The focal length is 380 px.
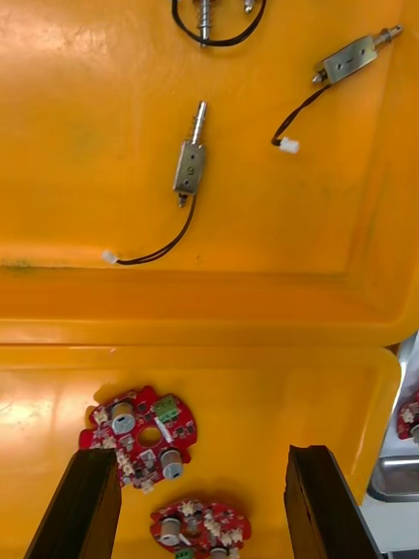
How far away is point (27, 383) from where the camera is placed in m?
0.276

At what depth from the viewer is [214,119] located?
22.9 centimetres

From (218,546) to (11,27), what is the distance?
43.0 cm

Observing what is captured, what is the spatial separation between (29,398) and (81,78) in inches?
8.78

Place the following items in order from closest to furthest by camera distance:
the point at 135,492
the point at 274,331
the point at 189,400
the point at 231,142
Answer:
the point at 274,331, the point at 231,142, the point at 189,400, the point at 135,492

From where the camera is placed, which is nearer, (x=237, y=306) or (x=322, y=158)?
(x=237, y=306)

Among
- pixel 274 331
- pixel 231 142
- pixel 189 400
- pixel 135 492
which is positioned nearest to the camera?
pixel 274 331

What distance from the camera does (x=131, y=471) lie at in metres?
0.296

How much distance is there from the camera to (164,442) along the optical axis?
304 millimetres

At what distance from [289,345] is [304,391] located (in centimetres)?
11.4

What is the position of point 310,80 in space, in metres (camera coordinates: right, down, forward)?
(0.060, -0.119, 0.227)

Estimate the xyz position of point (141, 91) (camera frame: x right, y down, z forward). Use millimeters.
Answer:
(-39, -109, 218)

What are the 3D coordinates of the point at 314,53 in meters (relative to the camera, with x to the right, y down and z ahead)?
(0.062, -0.133, 0.222)

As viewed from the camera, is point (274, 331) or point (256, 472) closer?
point (274, 331)

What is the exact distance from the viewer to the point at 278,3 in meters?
0.210

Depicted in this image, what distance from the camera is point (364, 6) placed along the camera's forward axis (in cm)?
21.6

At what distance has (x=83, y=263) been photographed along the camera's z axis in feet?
0.822

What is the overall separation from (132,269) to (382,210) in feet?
0.544

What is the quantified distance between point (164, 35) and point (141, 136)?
5.6 centimetres

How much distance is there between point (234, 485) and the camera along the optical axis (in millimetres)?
341

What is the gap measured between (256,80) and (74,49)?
10.4 cm

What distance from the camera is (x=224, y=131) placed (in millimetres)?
232

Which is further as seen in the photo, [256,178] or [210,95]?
[256,178]
